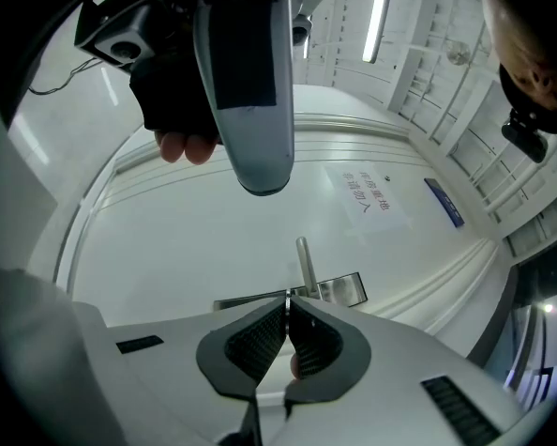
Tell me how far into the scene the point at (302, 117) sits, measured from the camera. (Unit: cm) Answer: 64.8 cm or so.
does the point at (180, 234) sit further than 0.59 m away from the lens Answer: Nope
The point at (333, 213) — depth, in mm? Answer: Depth: 385 mm.
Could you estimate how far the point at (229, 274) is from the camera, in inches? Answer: Roughly 11.8 in from the viewpoint.
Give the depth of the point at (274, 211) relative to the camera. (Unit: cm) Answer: 38.7 cm.
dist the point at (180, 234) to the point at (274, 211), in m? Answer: Straight line: 0.271 m.
